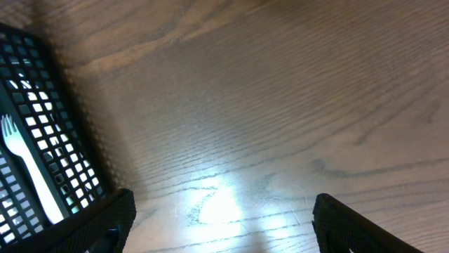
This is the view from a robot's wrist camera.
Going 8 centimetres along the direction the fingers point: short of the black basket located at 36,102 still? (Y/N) Y
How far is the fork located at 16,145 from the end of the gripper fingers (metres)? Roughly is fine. 0.32
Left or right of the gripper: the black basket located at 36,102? left
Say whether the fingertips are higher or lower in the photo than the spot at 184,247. higher
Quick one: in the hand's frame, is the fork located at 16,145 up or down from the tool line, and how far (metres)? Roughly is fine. down by 0.07
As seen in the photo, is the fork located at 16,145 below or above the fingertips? above
